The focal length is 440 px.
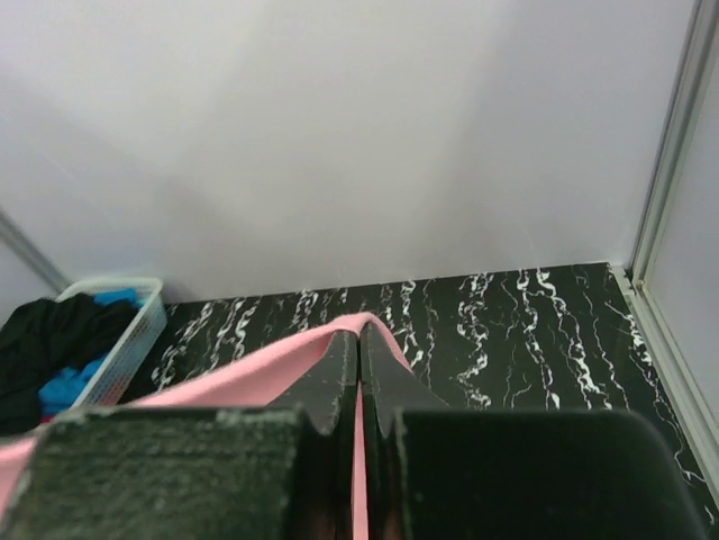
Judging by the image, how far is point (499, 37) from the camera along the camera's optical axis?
0.566 metres

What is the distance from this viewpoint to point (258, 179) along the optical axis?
754 mm

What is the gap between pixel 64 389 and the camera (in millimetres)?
748

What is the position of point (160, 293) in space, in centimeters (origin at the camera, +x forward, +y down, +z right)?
(99.8, 4.1, -46.5)

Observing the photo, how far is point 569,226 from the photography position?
77.1 cm

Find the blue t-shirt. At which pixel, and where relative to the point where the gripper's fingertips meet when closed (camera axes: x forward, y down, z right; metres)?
[70, 389], offset (0.601, 0.179, -0.505)

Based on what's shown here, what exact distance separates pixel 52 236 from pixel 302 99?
63.2cm

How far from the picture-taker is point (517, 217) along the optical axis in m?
0.766

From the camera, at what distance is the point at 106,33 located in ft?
1.974

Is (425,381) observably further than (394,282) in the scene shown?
No

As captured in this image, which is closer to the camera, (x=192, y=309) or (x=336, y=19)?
(x=336, y=19)

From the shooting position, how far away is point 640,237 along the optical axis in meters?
0.755

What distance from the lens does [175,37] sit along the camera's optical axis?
59.8 cm

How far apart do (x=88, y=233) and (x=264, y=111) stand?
1.607ft

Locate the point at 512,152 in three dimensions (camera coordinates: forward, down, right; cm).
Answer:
(67.9, -18.9, 23.0)

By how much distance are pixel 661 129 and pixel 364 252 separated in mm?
514

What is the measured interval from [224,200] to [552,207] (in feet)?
1.885

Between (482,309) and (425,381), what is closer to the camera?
(425,381)
